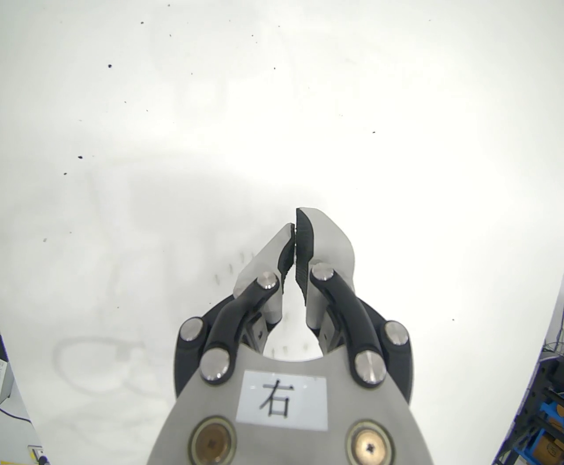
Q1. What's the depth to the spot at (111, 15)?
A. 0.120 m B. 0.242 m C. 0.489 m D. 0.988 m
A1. A

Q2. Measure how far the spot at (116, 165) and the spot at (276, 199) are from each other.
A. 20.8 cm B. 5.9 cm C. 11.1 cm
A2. C

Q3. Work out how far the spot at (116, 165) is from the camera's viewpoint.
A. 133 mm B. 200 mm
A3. A

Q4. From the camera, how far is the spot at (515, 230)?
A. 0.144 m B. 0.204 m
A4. B

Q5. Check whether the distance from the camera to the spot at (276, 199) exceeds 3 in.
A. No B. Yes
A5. B

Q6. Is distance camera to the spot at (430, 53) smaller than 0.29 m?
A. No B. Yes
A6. B

